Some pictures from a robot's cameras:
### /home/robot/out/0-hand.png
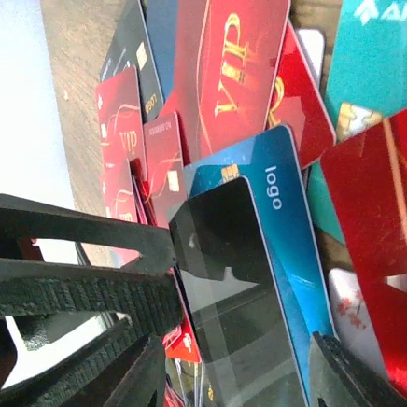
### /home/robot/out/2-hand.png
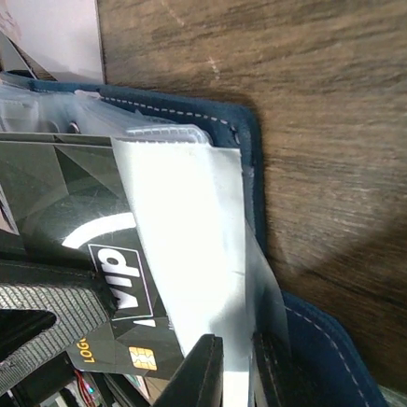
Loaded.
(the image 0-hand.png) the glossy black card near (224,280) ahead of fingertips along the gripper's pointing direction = 4 cm
